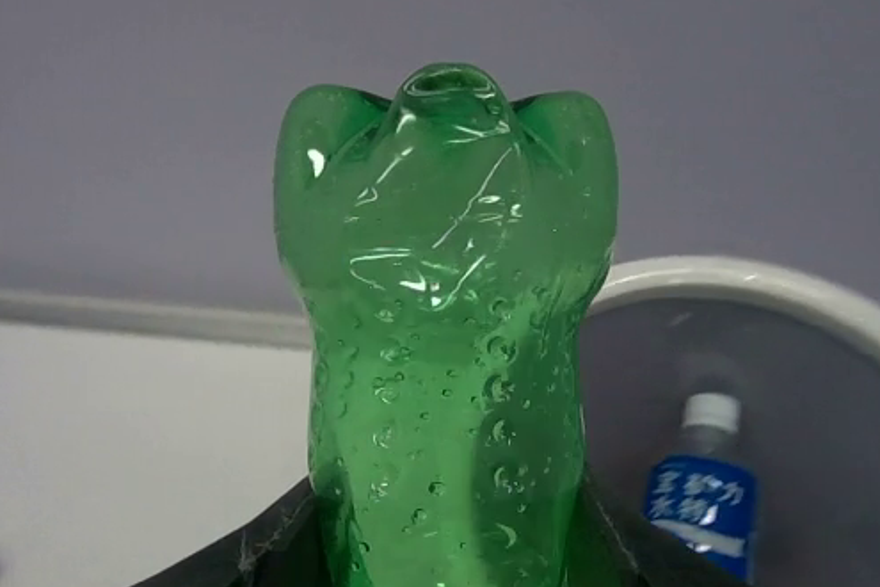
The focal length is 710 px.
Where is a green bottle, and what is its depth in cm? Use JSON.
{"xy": [447, 212], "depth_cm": 10.7}
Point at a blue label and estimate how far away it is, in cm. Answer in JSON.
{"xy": [699, 498], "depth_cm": 38.5}
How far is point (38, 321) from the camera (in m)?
0.710
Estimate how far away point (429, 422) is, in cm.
11.3
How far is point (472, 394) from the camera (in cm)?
11.3
